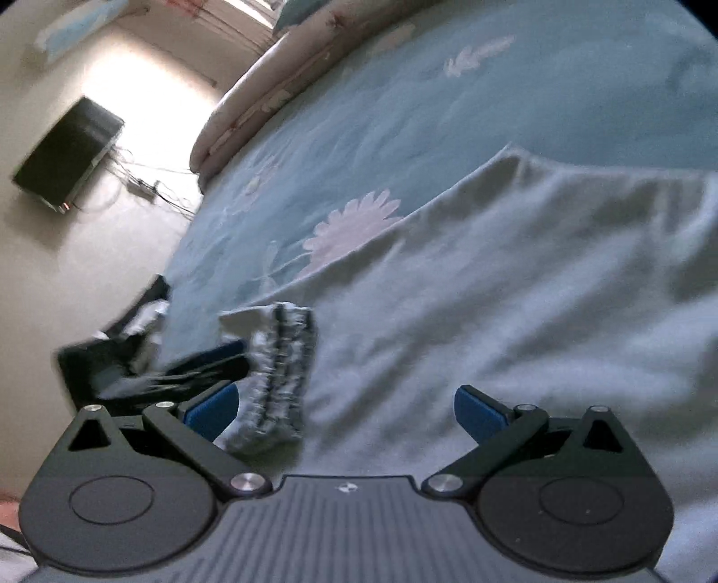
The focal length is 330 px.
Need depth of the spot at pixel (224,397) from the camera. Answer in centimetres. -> About 12 cm.
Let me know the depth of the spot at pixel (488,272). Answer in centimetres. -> About 18 cm.
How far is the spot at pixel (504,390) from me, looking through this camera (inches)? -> About 6 in.
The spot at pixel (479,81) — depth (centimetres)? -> About 28 cm.
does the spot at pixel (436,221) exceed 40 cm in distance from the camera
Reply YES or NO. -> NO.
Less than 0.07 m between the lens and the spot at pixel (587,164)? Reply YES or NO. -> NO.
